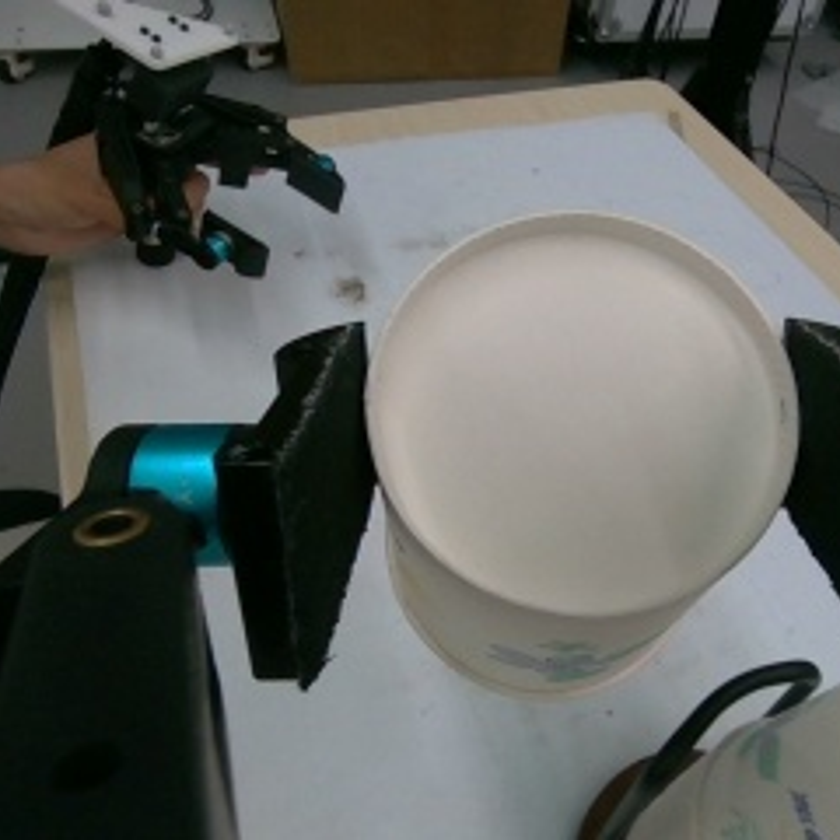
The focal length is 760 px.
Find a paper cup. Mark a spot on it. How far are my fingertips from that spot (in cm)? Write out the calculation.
Where the fingertips would meet: pixel (573, 477), depth ≈ 11.2 cm
Paper cup: pixel (582, 400), depth ≈ 10.2 cm
Forward = object depth - fingertip depth = 10.2 - 11.2 = -1.0 cm
Right of the fingertips ≈ 0.0 cm
Down from the fingertips ≈ -1.1 cm
Straight-line distance = sqrt(forward^2 + right^2 + down^2) = sqrt((-1.0)^2 + 0.0^2 + (-1.1)^2) = 1.5 cm
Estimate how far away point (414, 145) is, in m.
0.64
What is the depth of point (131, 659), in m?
0.06
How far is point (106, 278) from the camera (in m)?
0.50
